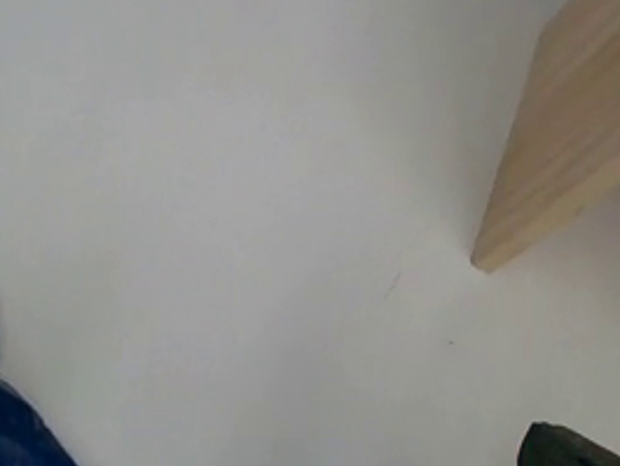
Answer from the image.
Of point <33, 120> and point <569, 251>, the one sitting further away is point <569, 251>.
distance from point <466, 282> to point <33, 120> is roughly 10.3 inches
The camera depth at point <466, 282> is 21.3 inches.
The camera depth at point <153, 31> is 21.1 inches.
Measured from the camera, point <40, 211> is 18.4 inches away.
From where the picture was taken, point <115, 340> is about 17.8 inches away.
